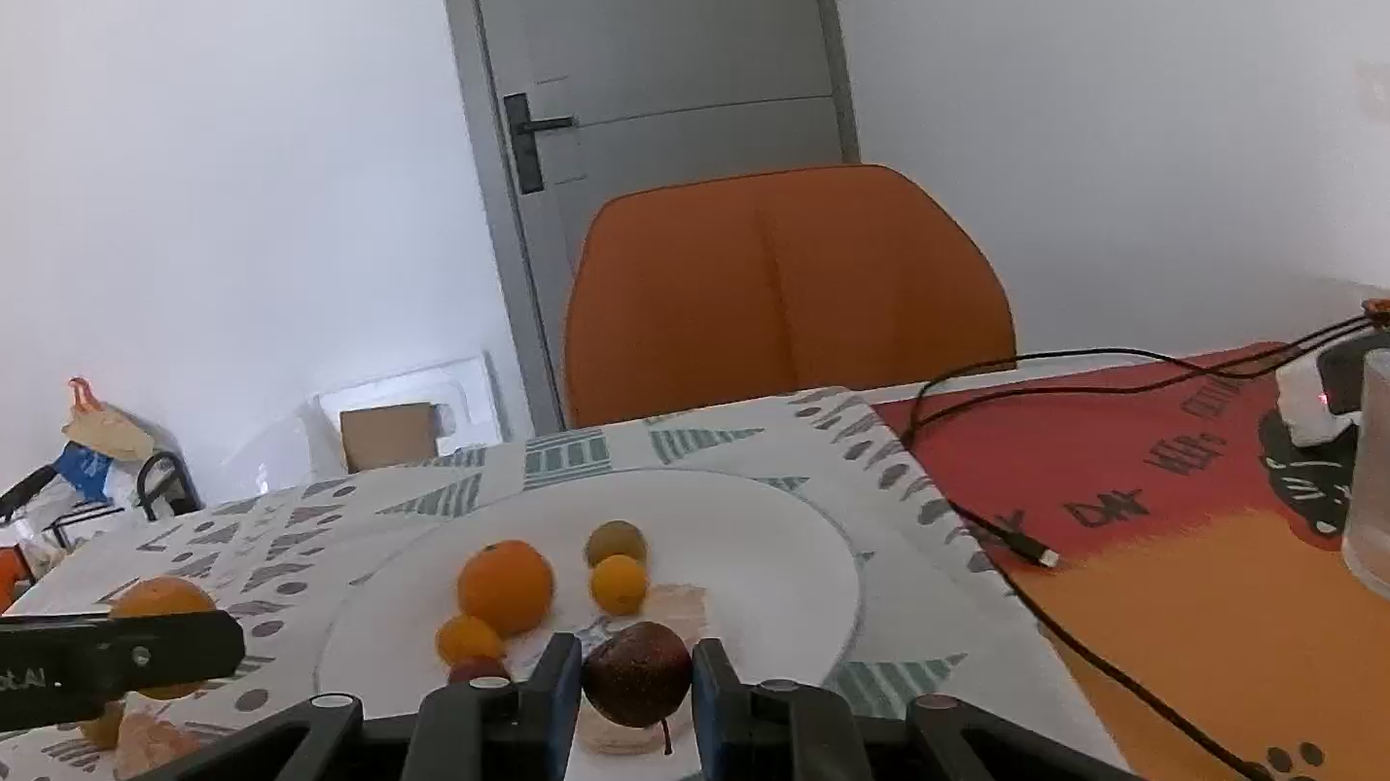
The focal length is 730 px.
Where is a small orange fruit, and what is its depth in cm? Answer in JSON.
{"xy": [504, 584], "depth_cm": 29.3}
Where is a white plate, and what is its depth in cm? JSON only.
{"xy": [774, 566], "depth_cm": 28.2}
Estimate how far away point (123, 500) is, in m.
1.489
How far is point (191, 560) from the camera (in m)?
0.440
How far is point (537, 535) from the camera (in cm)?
33.8
